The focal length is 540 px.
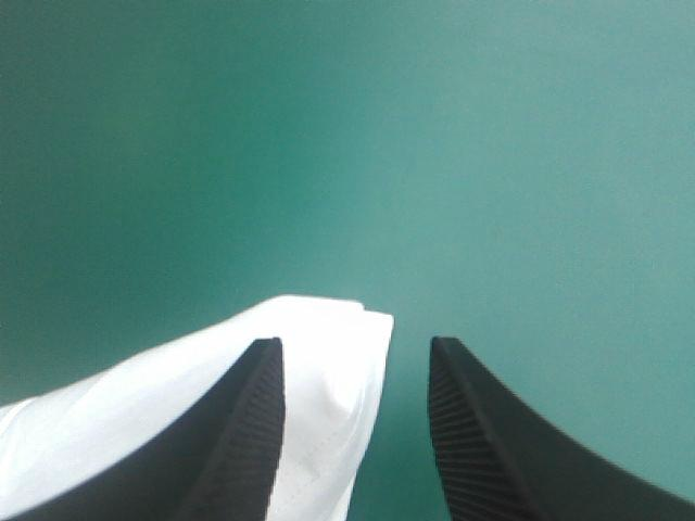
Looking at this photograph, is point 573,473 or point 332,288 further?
point 332,288

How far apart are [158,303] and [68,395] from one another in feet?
0.150

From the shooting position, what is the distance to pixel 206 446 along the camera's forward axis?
0.077 meters

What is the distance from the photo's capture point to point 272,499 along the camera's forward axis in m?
0.192

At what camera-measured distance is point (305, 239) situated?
0.745 feet

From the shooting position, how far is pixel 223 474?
72 millimetres

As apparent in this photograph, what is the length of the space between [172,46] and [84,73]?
0.044 m

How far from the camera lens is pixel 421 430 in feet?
0.656

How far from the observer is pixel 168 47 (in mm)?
264

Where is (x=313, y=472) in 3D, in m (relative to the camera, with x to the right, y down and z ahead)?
(-0.012, 0.086, 0.195)

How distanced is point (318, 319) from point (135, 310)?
76mm

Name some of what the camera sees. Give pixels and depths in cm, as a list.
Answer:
- T-shirt (316,325): 21.3 cm

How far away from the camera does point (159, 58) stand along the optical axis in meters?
0.263

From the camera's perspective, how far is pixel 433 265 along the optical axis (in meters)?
0.220

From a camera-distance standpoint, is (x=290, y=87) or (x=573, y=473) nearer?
(x=573, y=473)

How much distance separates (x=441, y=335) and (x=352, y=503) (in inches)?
2.70

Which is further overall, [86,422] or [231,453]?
[86,422]

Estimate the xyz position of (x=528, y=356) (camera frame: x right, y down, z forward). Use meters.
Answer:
(0.069, 0.046, 0.206)
